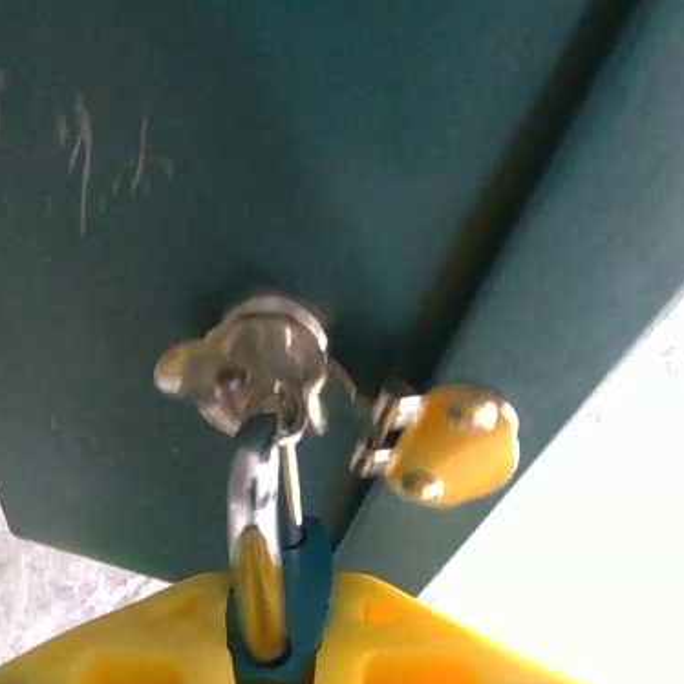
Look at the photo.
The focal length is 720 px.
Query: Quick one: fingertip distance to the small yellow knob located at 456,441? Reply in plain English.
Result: 3.4 cm from the fingertips.
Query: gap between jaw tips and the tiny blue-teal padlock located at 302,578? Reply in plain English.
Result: About 1.8 cm straight-line.
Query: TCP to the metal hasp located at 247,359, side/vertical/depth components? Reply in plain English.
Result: About 0.3 cm left, 3.5 cm up and 0.5 cm forward.
